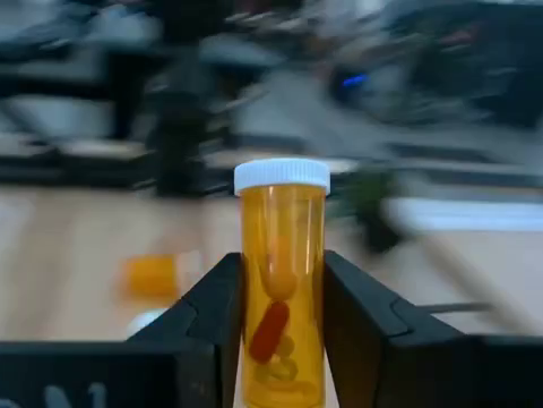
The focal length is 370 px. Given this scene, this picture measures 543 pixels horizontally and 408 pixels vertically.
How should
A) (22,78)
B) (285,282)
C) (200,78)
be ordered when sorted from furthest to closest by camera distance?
1. (22,78)
2. (200,78)
3. (285,282)

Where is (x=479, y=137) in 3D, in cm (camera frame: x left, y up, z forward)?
(-244.2, 78.2, 453.3)

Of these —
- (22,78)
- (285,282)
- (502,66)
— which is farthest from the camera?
(502,66)

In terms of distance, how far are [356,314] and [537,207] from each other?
1.287 feet

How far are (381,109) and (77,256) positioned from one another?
4.469 m

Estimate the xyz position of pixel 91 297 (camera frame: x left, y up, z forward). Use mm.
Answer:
(181, -94, 353)

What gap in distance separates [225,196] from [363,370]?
519 millimetres

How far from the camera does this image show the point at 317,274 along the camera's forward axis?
0.098 meters

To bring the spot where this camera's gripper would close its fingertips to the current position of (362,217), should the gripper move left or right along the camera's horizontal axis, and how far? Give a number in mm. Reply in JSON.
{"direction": "right", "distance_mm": 122}

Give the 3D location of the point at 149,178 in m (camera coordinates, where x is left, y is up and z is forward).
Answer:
(0.184, 0.038, 0.541)

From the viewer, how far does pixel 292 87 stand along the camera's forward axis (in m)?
4.325

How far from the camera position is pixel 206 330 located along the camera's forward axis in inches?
2.47

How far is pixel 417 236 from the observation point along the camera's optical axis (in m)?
0.302

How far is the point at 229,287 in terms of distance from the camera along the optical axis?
3.19 inches

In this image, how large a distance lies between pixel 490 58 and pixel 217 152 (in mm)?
4595

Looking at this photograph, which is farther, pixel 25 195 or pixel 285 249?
pixel 25 195

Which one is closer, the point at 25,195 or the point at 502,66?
the point at 25,195

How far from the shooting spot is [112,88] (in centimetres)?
83.2

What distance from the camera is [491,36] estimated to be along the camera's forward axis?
4115mm

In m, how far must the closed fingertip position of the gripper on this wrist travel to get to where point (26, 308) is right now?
0.326

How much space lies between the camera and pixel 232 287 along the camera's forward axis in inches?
3.20

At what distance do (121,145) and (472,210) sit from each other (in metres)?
0.568

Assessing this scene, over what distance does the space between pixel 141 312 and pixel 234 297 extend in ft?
1.017

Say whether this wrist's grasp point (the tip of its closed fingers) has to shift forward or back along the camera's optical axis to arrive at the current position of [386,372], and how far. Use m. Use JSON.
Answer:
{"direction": "back", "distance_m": 0.045}

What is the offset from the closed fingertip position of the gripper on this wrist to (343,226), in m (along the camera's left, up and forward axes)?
(-0.109, -0.015, 0.473)

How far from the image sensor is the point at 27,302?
13.02 inches

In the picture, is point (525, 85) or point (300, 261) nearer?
point (300, 261)
